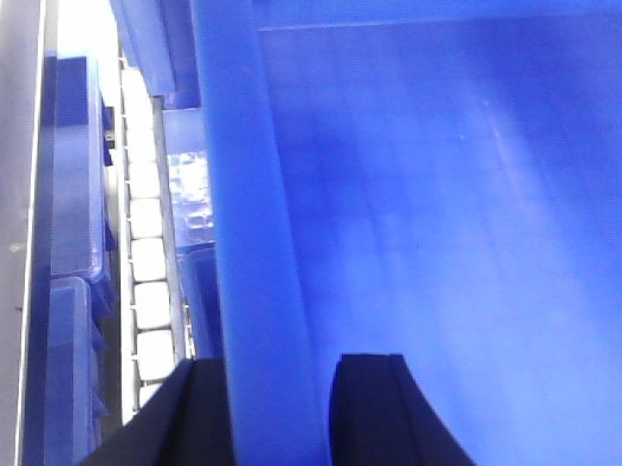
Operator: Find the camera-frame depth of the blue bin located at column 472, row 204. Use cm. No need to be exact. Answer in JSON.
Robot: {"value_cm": 31}
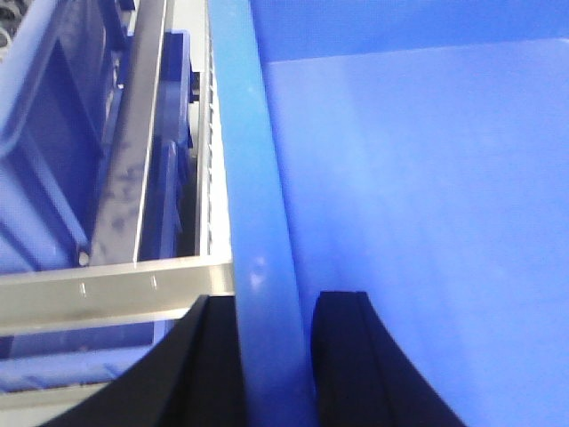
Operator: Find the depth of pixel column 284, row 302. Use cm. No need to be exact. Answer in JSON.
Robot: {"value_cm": 10}
